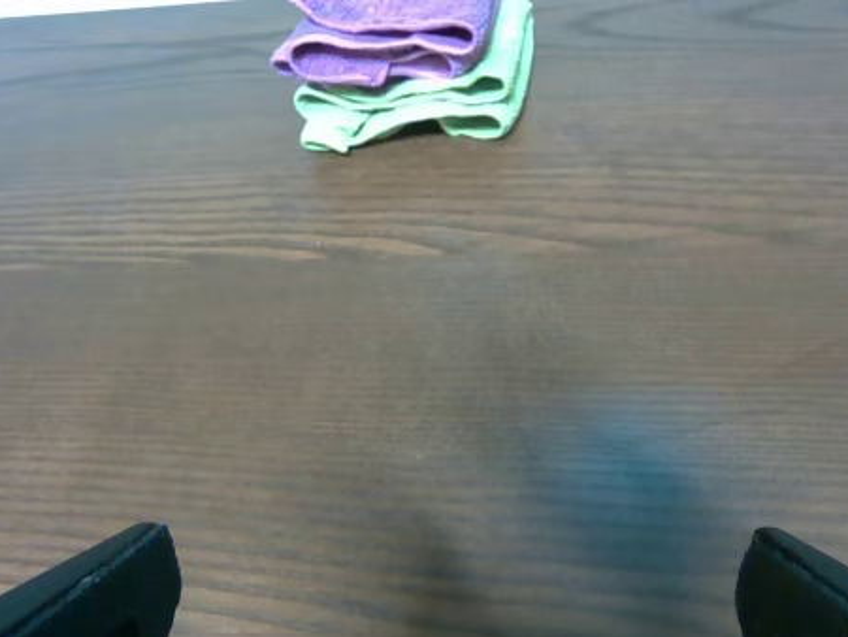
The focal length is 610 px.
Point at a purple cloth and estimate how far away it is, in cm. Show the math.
Location: (364, 40)
Endpoints: (285, 43), (487, 43)
Size in pixels = 487 - 285 = 202 px
Physical size: about 11.4 cm
Distance = focal length * physical size / size in pixels = 610 * 11.4 / 202 = 34.4 cm
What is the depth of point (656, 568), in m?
0.205
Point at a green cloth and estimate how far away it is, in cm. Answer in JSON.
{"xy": [473, 102], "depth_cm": 36.1}
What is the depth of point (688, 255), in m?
0.297
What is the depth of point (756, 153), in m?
0.343
